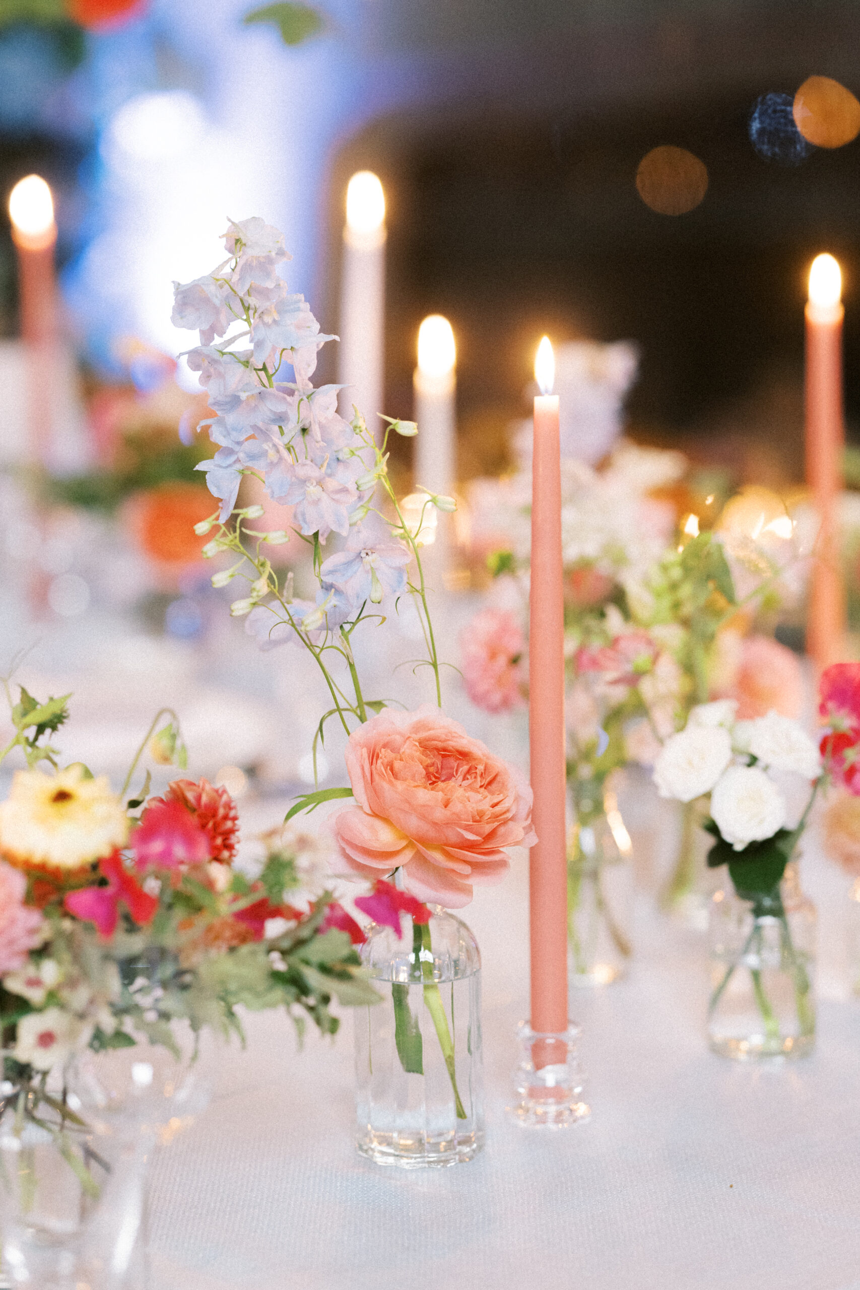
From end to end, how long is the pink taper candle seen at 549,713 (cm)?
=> 28.5 cm
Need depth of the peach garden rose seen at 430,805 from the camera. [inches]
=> 31.0 in
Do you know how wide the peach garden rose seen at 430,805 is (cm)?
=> 8.0 cm
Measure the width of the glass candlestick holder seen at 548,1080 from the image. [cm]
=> 2.9 cm
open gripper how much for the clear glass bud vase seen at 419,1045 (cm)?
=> 4.9 cm
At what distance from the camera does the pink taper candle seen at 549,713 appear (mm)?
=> 852 mm
